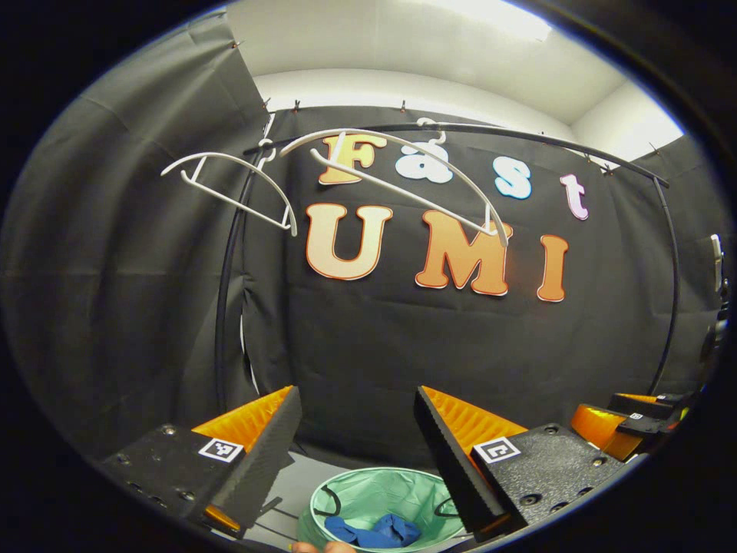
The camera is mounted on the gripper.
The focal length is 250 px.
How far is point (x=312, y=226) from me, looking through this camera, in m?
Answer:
around 0.949 metres
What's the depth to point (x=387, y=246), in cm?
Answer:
around 90.1 centimetres
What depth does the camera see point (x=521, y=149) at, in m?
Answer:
around 0.939 metres
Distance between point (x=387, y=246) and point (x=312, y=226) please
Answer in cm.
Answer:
around 31.2 centimetres
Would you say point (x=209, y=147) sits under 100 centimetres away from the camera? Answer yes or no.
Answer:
yes
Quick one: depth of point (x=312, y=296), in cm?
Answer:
around 93.4 centimetres
